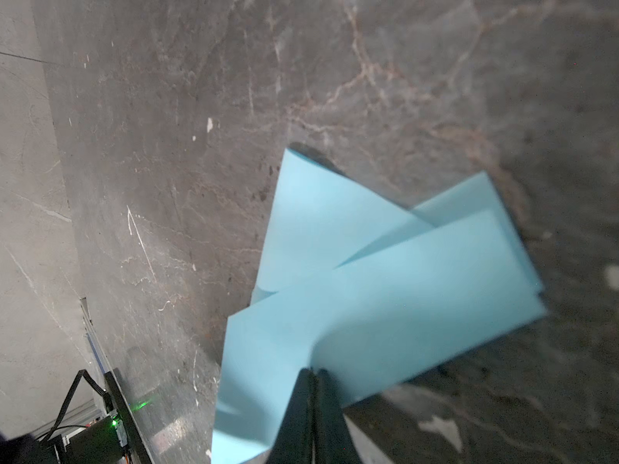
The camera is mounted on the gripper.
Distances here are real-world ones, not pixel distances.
the spot at (133, 72)–the spot at (135, 264) distance: 0.147 metres
the spot at (540, 255)–the spot at (236, 307) distance: 0.117 metres
the spot at (313, 89)–the spot at (255, 111) distance: 0.028 metres
the spot at (65, 267) depth value: 0.559 metres
the spot at (133, 72) or the spot at (313, 89) in front: The spot at (313, 89)
camera-to-spot at (540, 255) distance: 0.049 metres
distance from camera to the spot at (255, 111): 0.096 metres
the spot at (236, 307) depth from viewpoint: 0.129 metres
